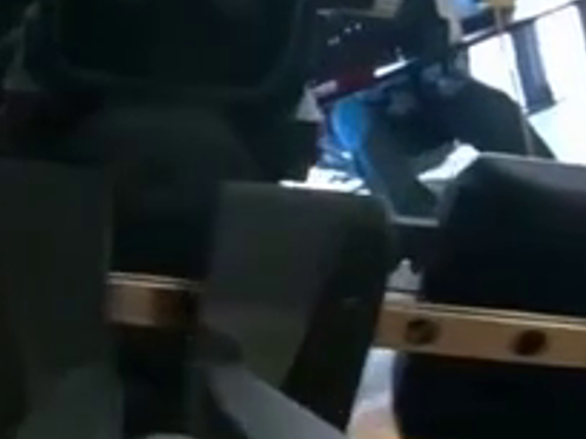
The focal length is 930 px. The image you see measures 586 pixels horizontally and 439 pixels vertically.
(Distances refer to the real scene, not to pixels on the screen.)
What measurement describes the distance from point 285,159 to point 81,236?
52 millimetres

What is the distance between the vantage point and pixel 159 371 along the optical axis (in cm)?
17.3

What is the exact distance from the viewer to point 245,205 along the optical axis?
6.62 inches

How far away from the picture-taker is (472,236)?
199mm

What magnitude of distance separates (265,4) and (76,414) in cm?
12.7

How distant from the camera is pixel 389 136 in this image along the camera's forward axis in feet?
10.763

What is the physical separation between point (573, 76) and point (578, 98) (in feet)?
0.328

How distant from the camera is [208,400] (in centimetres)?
10.0

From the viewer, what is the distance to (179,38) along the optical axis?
7.64 inches

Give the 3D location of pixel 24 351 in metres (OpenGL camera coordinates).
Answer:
(-0.048, -0.024, -0.160)

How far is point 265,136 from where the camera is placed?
7.78 inches

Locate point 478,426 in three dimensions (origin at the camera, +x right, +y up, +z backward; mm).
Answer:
(37, -44, -208)

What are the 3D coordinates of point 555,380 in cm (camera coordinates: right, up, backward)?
(5.2, -3.3, -20.8)

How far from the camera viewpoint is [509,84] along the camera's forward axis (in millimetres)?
4216

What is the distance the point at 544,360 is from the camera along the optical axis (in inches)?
8.00
